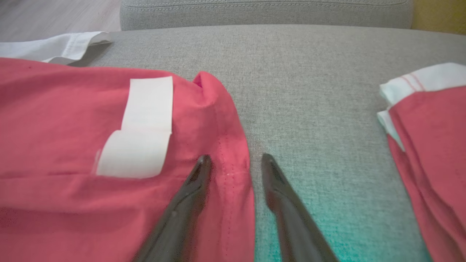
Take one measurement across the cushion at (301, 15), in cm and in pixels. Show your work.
True size ≈ 50.8 cm
Edge pixels: (120, 15), (411, 15)
Size in the image = 411 - 120 = 291 px
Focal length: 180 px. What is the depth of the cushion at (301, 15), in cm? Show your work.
Depth = focal length * true size / size in the image = 180 * 50.8 / 291 = 31.4 cm
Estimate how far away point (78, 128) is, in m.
0.084
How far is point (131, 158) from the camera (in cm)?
7.7
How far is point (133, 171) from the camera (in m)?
0.078
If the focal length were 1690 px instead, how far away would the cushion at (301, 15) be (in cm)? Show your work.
Depth = focal length * true size / size in the image = 1690 * 50.8 / 291 = 295.0 cm
